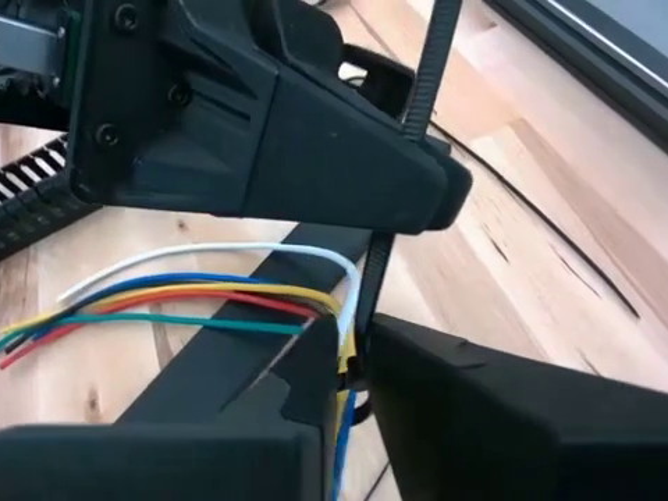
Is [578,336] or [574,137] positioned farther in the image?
[574,137]

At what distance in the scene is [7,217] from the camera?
1.136 ft

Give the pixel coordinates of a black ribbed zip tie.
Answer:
(427, 84)

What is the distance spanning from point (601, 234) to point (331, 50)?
0.755ft

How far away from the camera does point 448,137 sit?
13.57 inches

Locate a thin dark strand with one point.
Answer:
(565, 240)

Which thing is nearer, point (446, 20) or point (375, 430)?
point (446, 20)

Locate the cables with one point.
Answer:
(178, 290)

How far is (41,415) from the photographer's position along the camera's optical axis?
0.949ft

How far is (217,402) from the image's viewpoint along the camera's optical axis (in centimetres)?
26.8

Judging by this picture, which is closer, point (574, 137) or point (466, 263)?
point (466, 263)

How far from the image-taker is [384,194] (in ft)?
0.259

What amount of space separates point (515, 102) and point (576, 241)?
4.96 inches

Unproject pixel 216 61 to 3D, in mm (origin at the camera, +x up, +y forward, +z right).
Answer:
(38, 89, -24)

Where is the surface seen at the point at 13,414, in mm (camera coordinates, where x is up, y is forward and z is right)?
(-113, 294, -222)

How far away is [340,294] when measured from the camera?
29.4 cm

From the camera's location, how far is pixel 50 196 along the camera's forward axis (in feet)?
1.154

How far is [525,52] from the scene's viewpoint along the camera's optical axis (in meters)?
0.375

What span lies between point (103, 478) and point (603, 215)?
1.046 ft

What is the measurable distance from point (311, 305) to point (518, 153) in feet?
0.596
